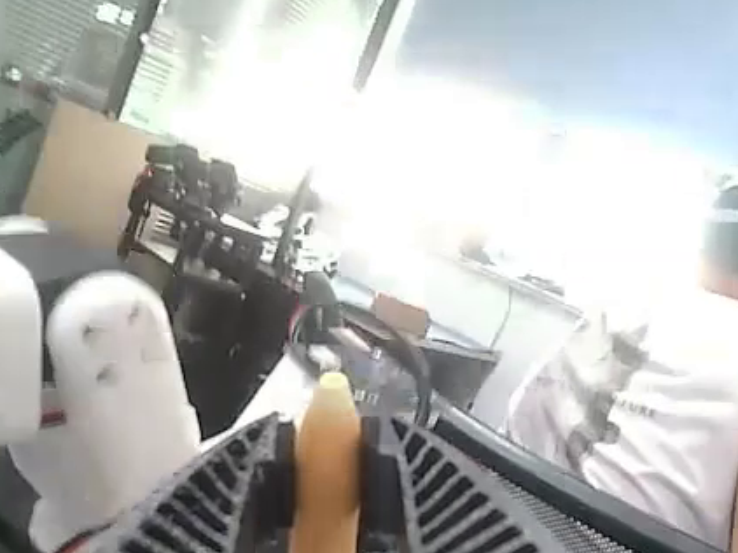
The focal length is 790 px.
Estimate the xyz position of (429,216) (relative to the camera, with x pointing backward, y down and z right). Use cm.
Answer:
(-304.0, -23.0, 23.1)

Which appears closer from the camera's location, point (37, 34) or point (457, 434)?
point (457, 434)

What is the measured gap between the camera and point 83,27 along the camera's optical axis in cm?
277.7

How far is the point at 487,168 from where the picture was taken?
2.999 m

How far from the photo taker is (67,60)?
9.042 feet

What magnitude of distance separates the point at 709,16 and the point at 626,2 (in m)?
0.284

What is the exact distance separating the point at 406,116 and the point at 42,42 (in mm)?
1300

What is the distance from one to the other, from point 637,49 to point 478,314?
1.065m

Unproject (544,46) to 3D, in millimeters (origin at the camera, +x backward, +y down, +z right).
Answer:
(-2940, -836, 641)

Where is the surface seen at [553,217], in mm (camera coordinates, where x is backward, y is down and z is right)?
(-2878, -212, 669)

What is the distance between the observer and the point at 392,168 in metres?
3.108

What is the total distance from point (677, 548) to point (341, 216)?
8.506 ft

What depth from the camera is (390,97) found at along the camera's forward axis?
10.349ft

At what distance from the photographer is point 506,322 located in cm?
283.1

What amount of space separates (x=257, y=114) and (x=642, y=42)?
56.42 inches

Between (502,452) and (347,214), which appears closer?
(502,452)

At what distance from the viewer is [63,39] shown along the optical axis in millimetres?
2742

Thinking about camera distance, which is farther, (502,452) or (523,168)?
(523,168)

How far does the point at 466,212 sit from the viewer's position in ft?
9.850

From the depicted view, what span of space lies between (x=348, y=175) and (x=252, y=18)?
702 millimetres

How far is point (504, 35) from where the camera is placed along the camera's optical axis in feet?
9.871
